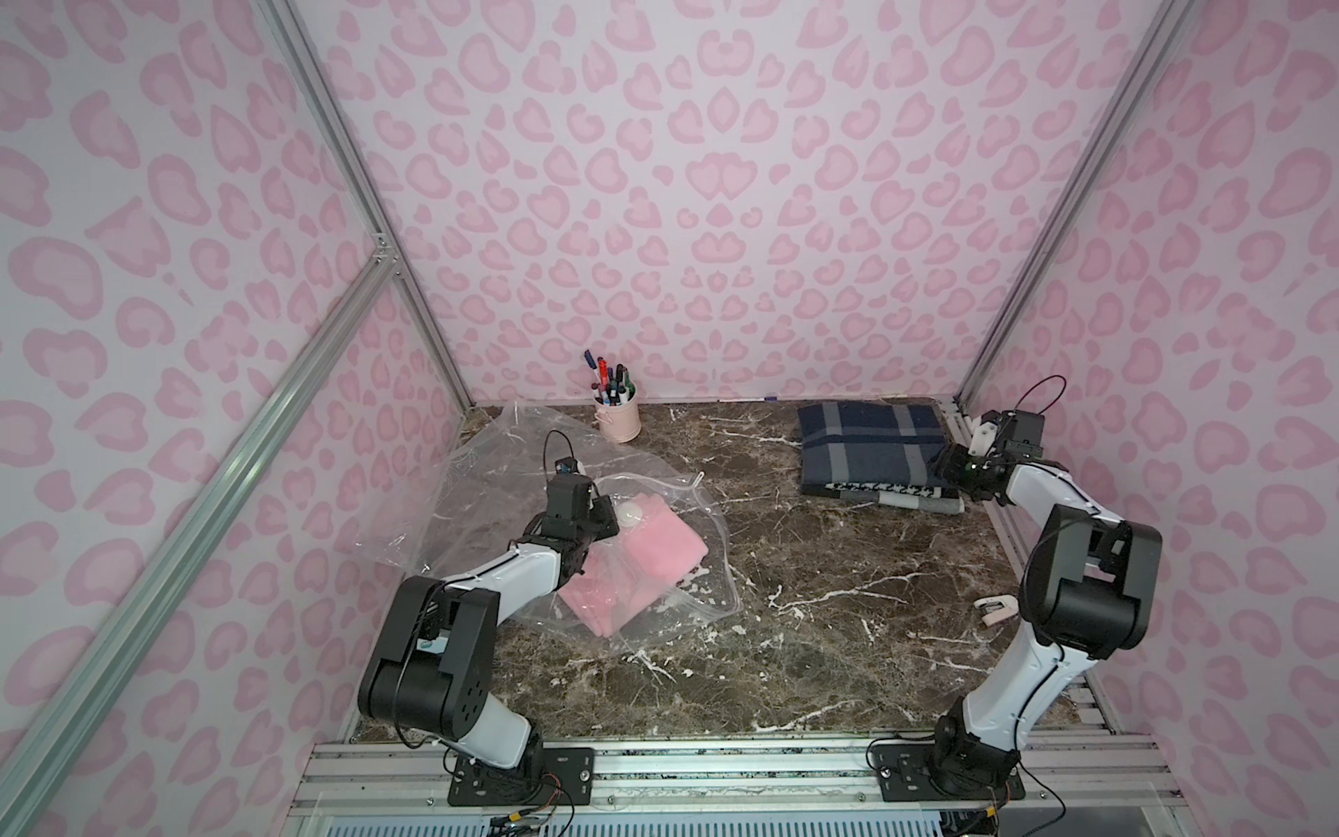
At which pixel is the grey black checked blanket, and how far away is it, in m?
(946, 506), 1.010 m
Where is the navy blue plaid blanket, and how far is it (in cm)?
(891, 442), 103.7 cm
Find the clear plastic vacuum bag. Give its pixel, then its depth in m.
(664, 566), 0.957 m
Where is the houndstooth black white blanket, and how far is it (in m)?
(916, 490), 1.012 m
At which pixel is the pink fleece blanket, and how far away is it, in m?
(654, 549), 0.973 m
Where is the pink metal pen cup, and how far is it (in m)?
(622, 425), 1.125 m
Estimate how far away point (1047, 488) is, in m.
0.626
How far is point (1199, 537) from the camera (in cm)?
72.5
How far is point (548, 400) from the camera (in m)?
1.273
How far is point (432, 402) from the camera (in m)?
1.140
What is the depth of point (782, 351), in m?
1.176
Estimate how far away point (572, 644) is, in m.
0.877
